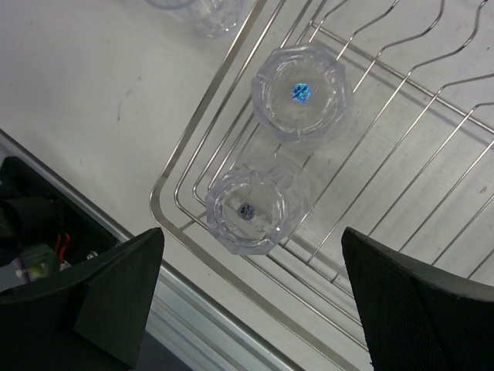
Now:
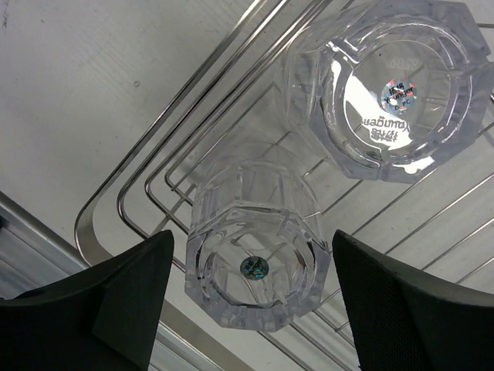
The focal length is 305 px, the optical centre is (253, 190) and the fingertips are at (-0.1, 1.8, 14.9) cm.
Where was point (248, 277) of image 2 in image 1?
[243, 218]
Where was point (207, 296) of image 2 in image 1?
[221, 233]
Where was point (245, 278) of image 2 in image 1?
[243, 219]
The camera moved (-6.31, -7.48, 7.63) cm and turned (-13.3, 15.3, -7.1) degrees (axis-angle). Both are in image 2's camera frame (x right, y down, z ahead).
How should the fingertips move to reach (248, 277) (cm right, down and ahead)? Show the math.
Same point in image 1: (243, 218)
Lens distortion: small
With the camera's turn undone = (243, 218) rotated by (13.3, -15.3, 7.1) degrees = (159, 139)
Parallax in y = 139 − 277 = -138 px
Pixels from centre = 139 − 190 = -51 px
Depth = (focal length × move down − pixels from centre × move ahead) ÷ parallax = (305 × (-7.48) − (-51) × 7.63) ÷ (-138) = (-2281.4 − (-389.13)) ÷ (-138) = -1892.27 ÷ (-138) = 13.7 cm
Right of the camera = (x − centre x) × depth ÷ focal length = (248 − 253) × 13.7 ÷ 305 = -0.2 cm
Down from the camera = (y − centre y) × depth ÷ focal length = (277 − 190) × 13.7 ÷ 305 = 3.9 cm
Offset = (right, down, depth) − fingertips = (-0.2, 3.9, 13.7) − (-0.1, 1.8, 14.9) = (-0.1, 2.1, -1.2) cm
Between the fingers? yes
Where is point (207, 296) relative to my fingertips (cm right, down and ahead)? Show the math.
Same point in image 1: (221, 233)
Lens distortion: small
With the camera's turn undone = (221, 233) rotated by (13.3, -15.3, 7.1) degrees = (133, 152)
Parallax in y = 152 − 296 = -144 px
Pixels from centre = 152 − 190 = -38 px
Depth = (focal length × move down − pixels from centre × move ahead) ÷ parallax = (305 × (-7.48) − (-38) × 7.63) ÷ (-144) = (-2281.4 − (-289.94)) ÷ (-144) = -1991.46 ÷ (-144) = 13.8 cm
Right of the camera = (x − centre x) × depth ÷ focal length = (207 − 253) × 13.8 ÷ 305 = -2.1 cm
Down from the camera = (y − centre y) × depth ÷ focal length = (296 − 190) × 13.8 ÷ 305 = 4.8 cm
Offset = (right, down, depth) − fingertips = (-2.1, 4.8, 13.8) − (-0.1, 1.8, 14.9) = (-2.0, 3.0, -1.1) cm
Between the fingers? maybe
